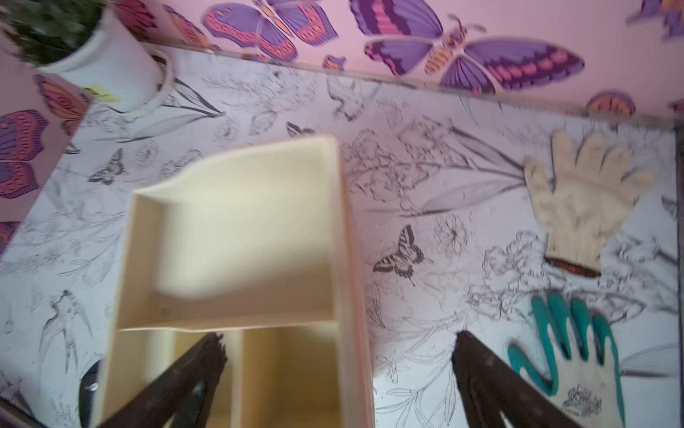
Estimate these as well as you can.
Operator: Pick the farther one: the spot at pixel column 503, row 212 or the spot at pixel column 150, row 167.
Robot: The spot at pixel column 150, row 167.
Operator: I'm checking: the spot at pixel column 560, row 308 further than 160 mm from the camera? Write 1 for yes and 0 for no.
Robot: 1
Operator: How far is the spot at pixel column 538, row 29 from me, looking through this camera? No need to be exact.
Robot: Around 346 mm.
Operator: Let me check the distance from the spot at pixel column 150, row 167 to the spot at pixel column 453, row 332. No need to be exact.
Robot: Around 618 mm.
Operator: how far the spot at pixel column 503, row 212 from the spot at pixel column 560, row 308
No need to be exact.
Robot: Around 138 mm.
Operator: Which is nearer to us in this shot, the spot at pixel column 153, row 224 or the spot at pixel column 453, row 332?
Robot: The spot at pixel column 153, row 224.
